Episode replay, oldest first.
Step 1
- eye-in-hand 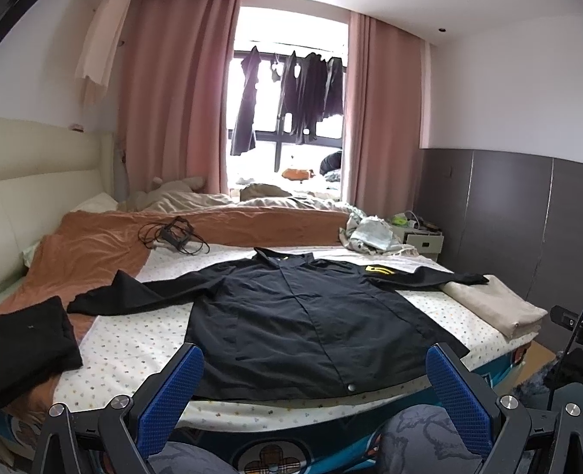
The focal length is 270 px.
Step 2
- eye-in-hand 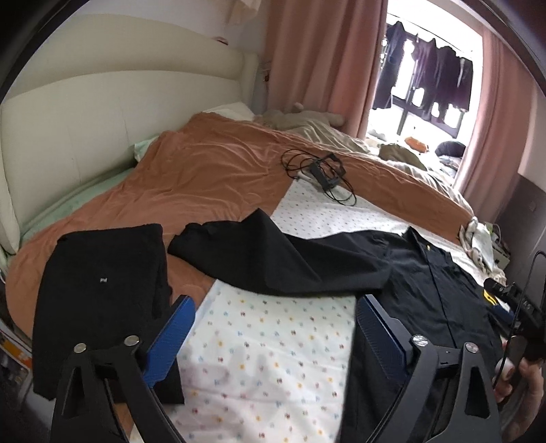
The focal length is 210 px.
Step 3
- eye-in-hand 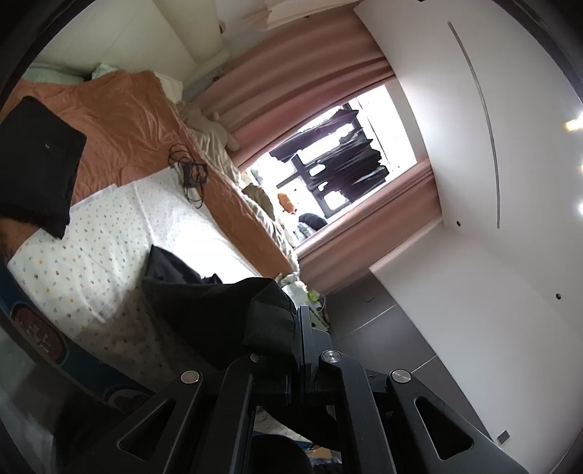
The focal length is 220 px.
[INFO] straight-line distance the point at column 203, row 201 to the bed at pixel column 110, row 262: 71 centimetres
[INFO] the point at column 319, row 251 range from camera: 218 centimetres
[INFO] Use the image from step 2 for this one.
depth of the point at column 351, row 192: 74 centimetres
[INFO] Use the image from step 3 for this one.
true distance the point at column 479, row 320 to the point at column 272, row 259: 180 centimetres
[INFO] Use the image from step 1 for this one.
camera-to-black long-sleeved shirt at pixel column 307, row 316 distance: 57 centimetres
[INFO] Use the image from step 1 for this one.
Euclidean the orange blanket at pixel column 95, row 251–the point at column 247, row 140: 171 centimetres
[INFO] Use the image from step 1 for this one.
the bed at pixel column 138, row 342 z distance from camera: 44 centimetres
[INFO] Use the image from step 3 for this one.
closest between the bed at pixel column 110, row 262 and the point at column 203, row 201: the bed at pixel column 110, row 262
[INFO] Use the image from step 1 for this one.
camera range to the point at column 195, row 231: 110 centimetres
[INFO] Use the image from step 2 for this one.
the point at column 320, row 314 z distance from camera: 33 centimetres
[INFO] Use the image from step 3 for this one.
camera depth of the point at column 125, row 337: 29 centimetres
